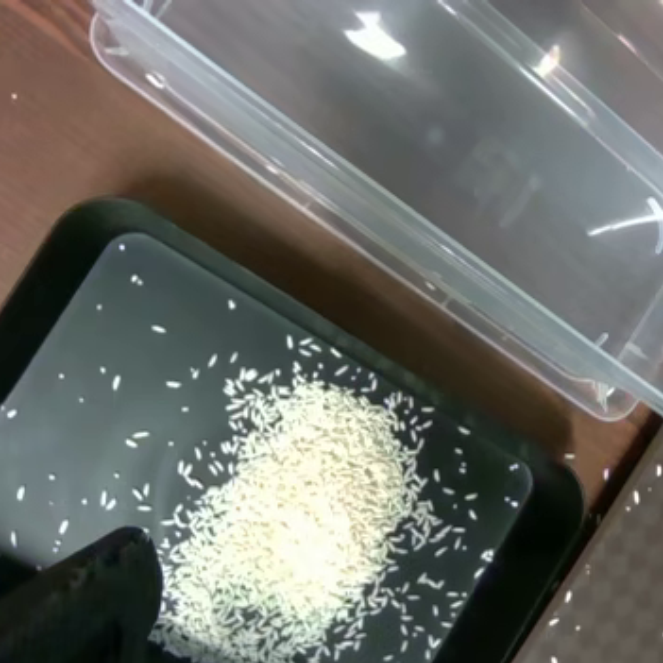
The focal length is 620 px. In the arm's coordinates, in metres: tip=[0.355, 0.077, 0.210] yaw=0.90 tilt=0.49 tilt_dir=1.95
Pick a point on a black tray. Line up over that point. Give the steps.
Black tray: pixel (29, 425)
Going straight down, the gripper lands at: (302, 394)
Offset right in the image ≈ -0.122 m
Offset up in the image ≈ -0.012 m
Image right, in the arm's axes = (cos(yaw), sin(yaw)) = (cos(0.90), sin(0.90)) = (0.622, 0.783)
Image up, in the arm's axes = (-sin(yaw), cos(yaw)) = (-0.783, 0.622)
Move = offset right × image right + offset up × image up = -0.122 × (0.622, 0.783) + (-0.012) × (-0.783, 0.622) = (-0.066, -0.103) m
Goal = tip + move = (0.355, 0.077) + (-0.066, -0.103) = (0.289, -0.026) m
Distance to move = √((-0.066)² + (-0.103)²) = 0.122 m
Lined up before moving (within 0.02 m)? 0.122 ≥ 0.02, so no
